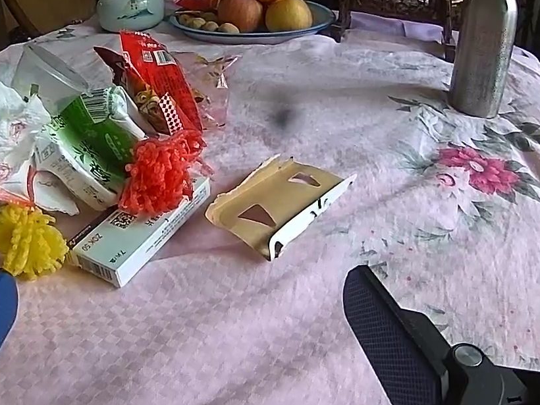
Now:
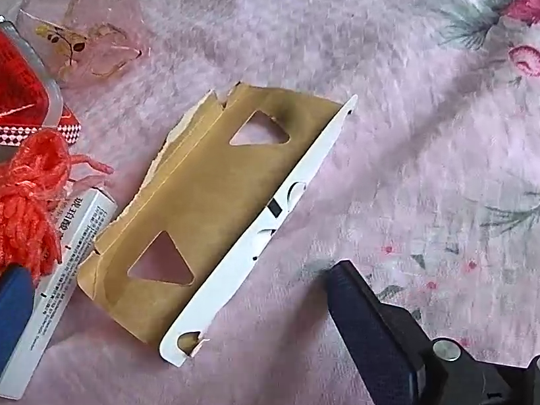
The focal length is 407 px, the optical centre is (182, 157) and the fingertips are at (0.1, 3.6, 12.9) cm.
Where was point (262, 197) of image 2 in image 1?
[308, 202]
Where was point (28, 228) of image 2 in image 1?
[180, 174]
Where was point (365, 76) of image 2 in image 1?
[359, 172]
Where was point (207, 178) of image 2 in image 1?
[277, 190]
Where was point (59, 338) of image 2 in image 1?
[165, 254]
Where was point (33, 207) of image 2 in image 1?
[181, 165]
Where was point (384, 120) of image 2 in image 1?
[366, 193]
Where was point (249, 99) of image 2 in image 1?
[296, 166]
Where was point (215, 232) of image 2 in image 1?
[284, 210]
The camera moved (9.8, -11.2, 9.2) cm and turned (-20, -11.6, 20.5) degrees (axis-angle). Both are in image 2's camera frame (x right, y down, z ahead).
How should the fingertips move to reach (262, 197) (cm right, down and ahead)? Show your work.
Same point in image 1: (308, 202)
Lens distortion: small
Without the rotation = (308, 202) rotated by (20, 11.6, -20.5) degrees = (395, -13)
Parallax in y = -13 - 197 = -210 px
Pixels from centre = -13 - 157 = -170 px
Depth = (focal length * move down - pixels from centre * move ahead) / parallax = (407 * (-11.2) - (-170) * 9.2) / (-210) = (-4558.4 - (-1564)) / (-210) = -2994.4 / (-210) = 14.3 cm
Right of the camera = (x - centre x) * depth / focal length = (262 - 182) * 14.3 / 407 = 2.8 cm
Down from the camera = (y - centre y) * depth / focal length = (197 - 157) * 14.3 / 407 = 1.4 cm
Offset = (right, down, depth) - fingertips = (2.8, 1.4, 14.3) - (0.1, 3.6, 12.9) = (2.7, -2.2, 1.4) cm
If I closed now, would that point be between the fingertips? no
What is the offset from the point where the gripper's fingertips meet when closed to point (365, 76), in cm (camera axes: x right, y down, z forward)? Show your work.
Same point in image 1: (359, 172)
Lens distortion: noticeable, but triangulation still works here
Without the rotation = (359, 172) rotated by (20, 11.6, -20.5) degrees = (452, -75)
Parallax in y = -75 - 76 = -151 px
Pixels from centre = -75 - 157 = -232 px
Depth = (focal length * move down - pixels from centre * move ahead) / parallax = (407 * (-11.2) - (-232) * 9.2) / (-151) = (-4558.4 - (-2134.4)) / (-151) = -2424 / (-151) = 16.1 cm
Right of the camera ≈ 7.9 cm
Down from the camera ≈ -3.5 cm
Offset = (right, down, depth) - fingertips = (7.9, -3.5, 16.1) - (0.1, 3.6, 12.9) = (7.8, -7.1, 3.2) cm
If I closed now, would that point be between the fingertips? no
